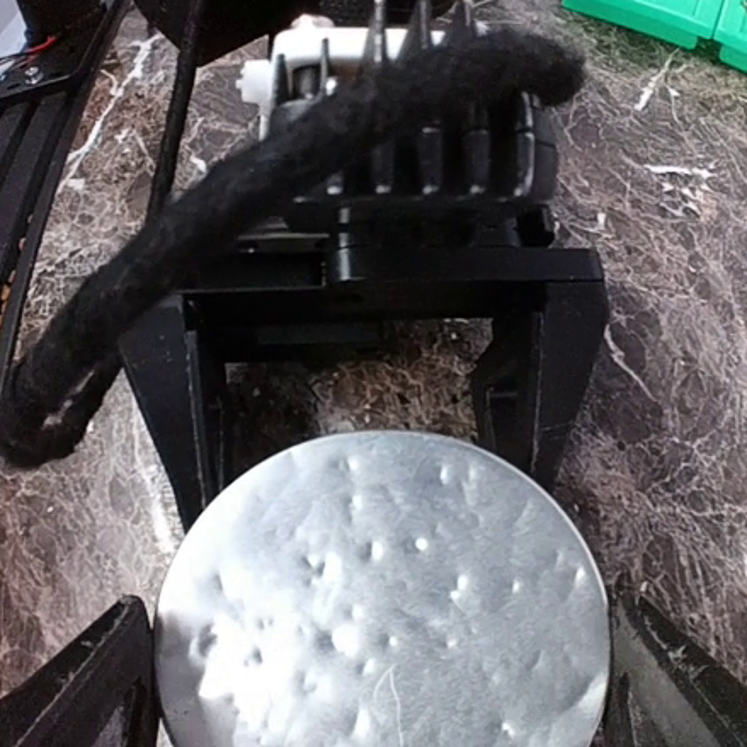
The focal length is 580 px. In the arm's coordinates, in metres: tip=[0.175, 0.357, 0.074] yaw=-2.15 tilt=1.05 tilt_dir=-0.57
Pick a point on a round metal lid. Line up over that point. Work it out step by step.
Round metal lid: at (383, 586)
Where the gripper would land: (379, 635)
Gap right in the image ≈ 0.000 m
Gap up in the image ≈ 0.009 m
Image right, in the arm's axes = (cos(yaw), sin(yaw)) = (cos(-2.15), sin(-2.15)) = (-0.547, -0.837)
Image up, in the arm's axes = (-sin(yaw), cos(yaw)) = (0.837, -0.547)
Move = gap right × image right + gap up × image up = 0.000 × (-0.547, -0.837) + 0.009 × (0.837, -0.547) = (0.008, -0.005) m
Goal = tip + move = (0.175, 0.357) + (0.008, -0.005) = (0.183, 0.352) m
Length of the move = √(0.008² + (-0.005)²) = 0.009 m
Lined up already (within 0.02 m)? 0.009 < 0.02, so yes
